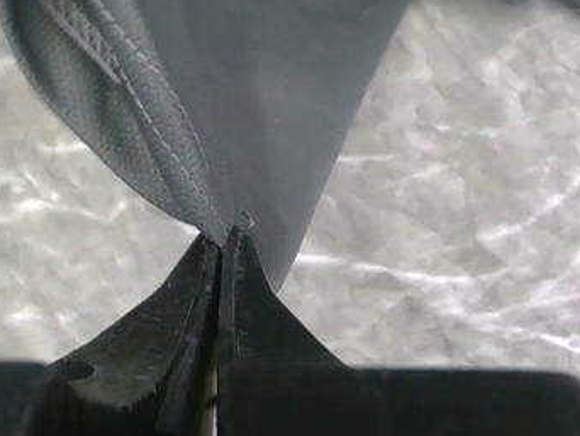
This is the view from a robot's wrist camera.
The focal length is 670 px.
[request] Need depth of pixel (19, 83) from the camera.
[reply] 0.225 meters.
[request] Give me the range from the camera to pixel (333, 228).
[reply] 0.272 meters.
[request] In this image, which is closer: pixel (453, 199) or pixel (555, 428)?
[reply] Pixel (555, 428).
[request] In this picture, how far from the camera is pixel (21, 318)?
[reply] 0.262 meters.
